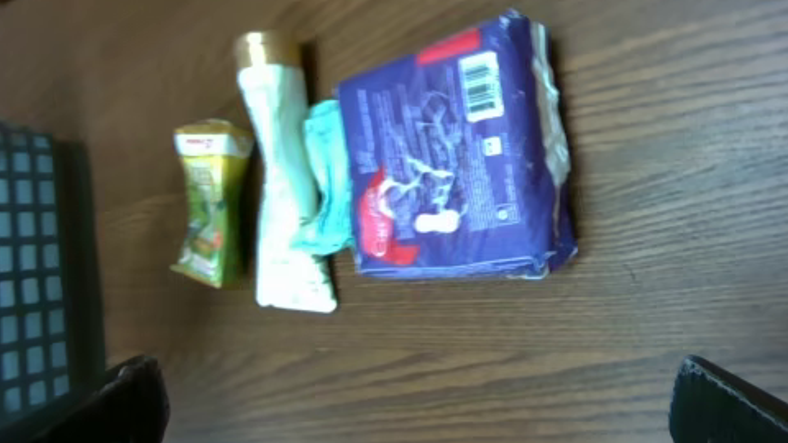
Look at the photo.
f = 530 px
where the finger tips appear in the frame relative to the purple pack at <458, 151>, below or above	below
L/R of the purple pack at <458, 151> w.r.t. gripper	right
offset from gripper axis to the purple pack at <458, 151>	right: 2.1 cm, then down: 2.5 cm
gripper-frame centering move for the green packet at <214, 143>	left: 16.3 cm, then down: 7.2 cm
